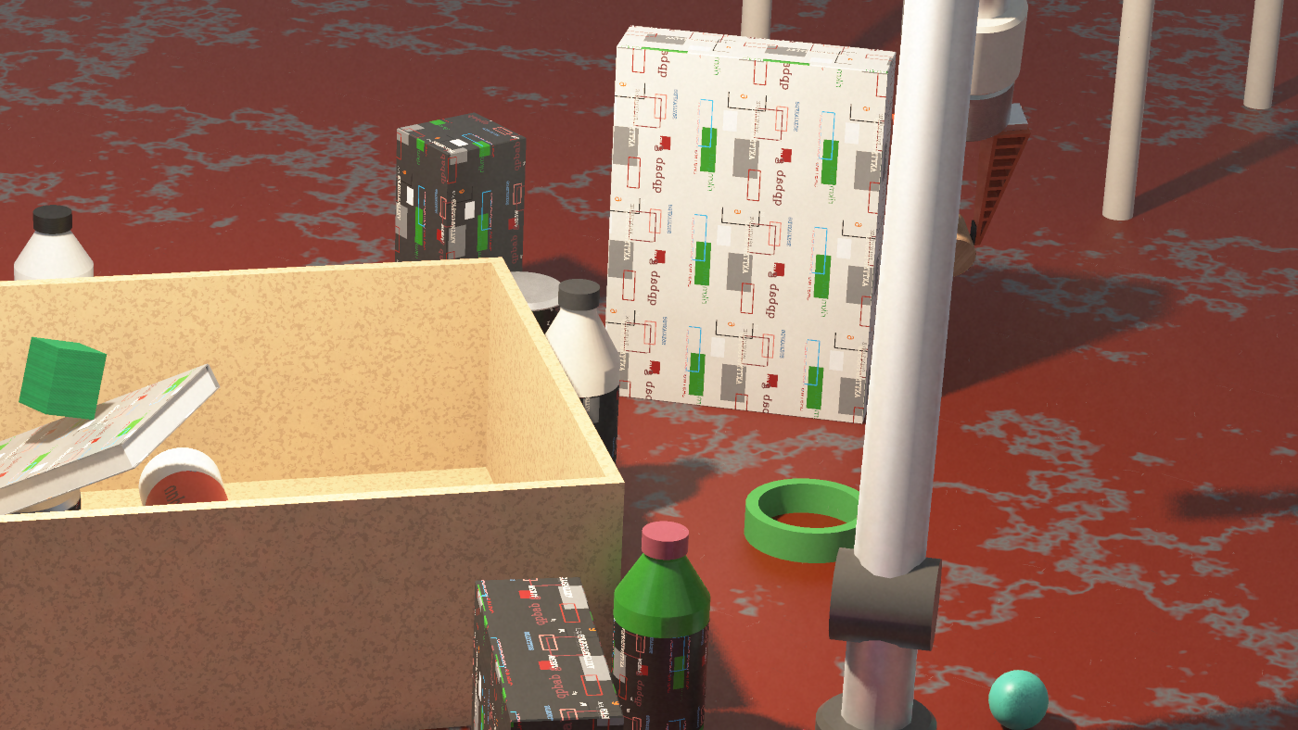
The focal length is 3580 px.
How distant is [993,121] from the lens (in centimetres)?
241.5

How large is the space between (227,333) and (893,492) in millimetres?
606

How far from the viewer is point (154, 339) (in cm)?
261.8

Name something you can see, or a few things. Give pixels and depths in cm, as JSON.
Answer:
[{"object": "box", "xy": [747, 220], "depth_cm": 278.6}, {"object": "bottle", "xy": [661, 635], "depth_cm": 228.8}]

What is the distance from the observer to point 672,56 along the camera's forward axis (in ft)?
9.008

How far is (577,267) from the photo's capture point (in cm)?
311.8

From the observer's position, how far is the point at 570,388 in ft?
8.034

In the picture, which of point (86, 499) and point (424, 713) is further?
point (86, 499)

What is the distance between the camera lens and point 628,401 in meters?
2.856

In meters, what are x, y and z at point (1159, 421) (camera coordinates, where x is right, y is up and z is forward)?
(0.408, -0.045, 2.865)

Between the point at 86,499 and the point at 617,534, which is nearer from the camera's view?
the point at 617,534

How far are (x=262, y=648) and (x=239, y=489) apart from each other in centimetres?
38.4

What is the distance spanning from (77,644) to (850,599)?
489 millimetres

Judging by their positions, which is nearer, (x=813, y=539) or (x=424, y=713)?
(x=424, y=713)

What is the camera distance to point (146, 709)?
2.296m

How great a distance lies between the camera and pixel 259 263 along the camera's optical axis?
3.095 metres

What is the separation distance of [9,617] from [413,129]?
2.395 ft

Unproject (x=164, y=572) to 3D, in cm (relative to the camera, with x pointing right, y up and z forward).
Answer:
(-30.6, -13.1, 226.1)
